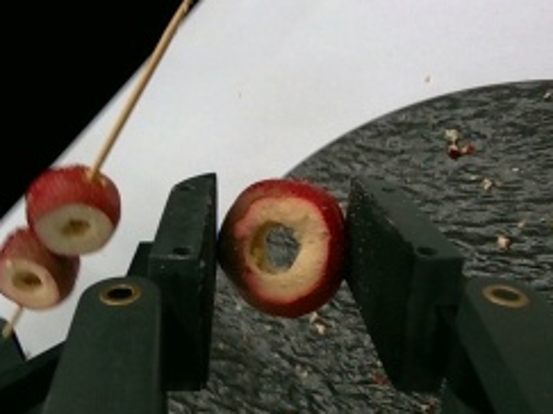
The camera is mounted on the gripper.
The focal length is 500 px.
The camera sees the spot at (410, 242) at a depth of 7.9 cm.
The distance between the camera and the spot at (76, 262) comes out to 18.1 cm.
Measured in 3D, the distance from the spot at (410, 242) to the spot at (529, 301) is 1.8 cm.
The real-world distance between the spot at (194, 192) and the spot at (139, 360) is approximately 4.8 cm.
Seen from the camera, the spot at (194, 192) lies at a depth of 10.1 cm.
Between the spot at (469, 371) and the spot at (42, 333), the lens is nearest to the spot at (469, 371).
